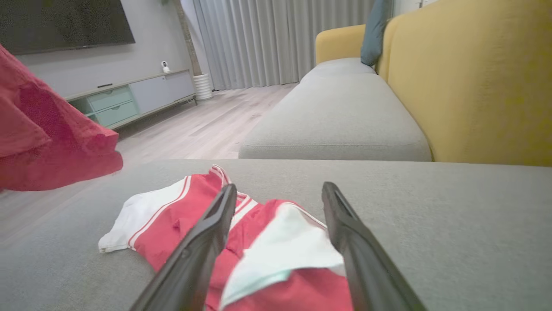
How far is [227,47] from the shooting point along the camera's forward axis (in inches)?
142.04

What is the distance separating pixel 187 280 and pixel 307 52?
3834mm

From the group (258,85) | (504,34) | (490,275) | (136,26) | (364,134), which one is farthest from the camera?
(258,85)

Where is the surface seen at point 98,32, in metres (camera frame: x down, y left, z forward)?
(-1.409, 1.785, 2.027)

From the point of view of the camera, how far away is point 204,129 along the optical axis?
200.4 cm

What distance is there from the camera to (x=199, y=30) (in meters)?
3.585

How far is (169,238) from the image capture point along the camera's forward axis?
0.895 feet

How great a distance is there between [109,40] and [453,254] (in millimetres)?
3099

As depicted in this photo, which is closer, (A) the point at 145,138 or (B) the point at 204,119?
(A) the point at 145,138

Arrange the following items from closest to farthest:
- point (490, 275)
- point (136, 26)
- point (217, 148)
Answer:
point (490, 275)
point (217, 148)
point (136, 26)

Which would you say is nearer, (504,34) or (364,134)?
(504,34)

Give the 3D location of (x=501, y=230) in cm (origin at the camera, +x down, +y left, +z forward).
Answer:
(6.4, -25.1, 22.5)

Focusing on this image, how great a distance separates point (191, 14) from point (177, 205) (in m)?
4.274

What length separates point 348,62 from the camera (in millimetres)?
1988

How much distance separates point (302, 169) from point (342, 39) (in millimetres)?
2540

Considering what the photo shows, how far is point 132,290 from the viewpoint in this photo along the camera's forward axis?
0.771 feet

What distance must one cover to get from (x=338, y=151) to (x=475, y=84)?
12.09 inches

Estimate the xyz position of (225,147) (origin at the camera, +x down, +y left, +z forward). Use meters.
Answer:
(-0.187, 0.373, 1.562)

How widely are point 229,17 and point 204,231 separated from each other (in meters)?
4.196

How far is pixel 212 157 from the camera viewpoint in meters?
1.425

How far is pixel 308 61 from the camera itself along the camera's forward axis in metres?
3.402

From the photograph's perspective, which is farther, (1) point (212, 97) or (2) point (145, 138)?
(1) point (212, 97)

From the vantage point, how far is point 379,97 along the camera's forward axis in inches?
32.89
